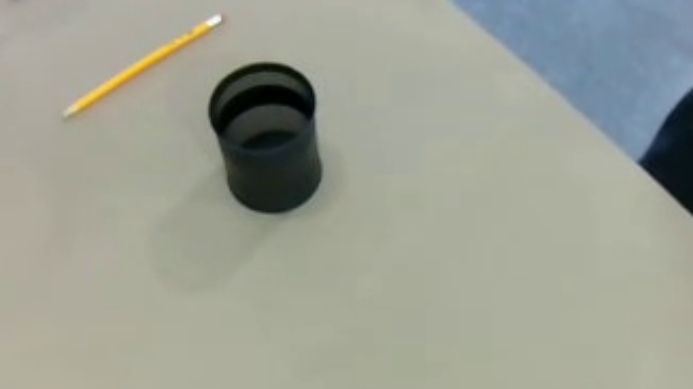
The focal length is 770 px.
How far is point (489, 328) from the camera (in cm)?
60.3
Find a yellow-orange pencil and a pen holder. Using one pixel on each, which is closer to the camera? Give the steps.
Yellow-orange pencil: at (141, 64), depth ≈ 69.6 cm
Pen holder: at (264, 100), depth ≈ 60.6 cm
Compare the depths: 60.6 < 69.6
Closer: pen holder
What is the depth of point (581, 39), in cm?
187.7
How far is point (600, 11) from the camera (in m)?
1.913
